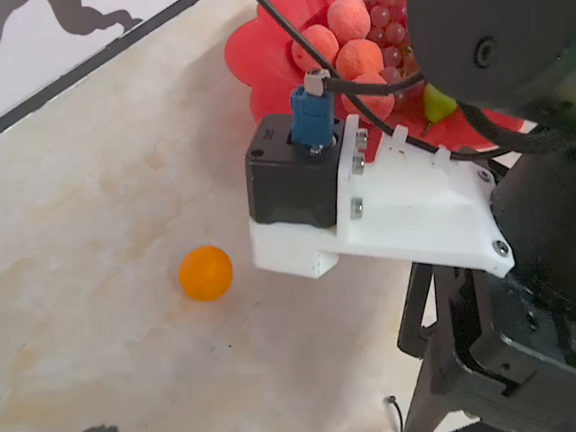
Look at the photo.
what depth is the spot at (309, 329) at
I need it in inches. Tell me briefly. 13.8 inches from the camera.
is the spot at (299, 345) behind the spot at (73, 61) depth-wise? no
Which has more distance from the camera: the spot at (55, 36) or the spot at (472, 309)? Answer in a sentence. The spot at (55, 36) is farther.
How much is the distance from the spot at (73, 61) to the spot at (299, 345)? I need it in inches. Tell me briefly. Roughly 13.8 inches in a straight line.
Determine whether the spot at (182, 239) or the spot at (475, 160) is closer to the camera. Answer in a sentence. The spot at (475, 160) is closer.
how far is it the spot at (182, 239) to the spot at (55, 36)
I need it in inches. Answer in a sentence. It's about 9.7 inches.
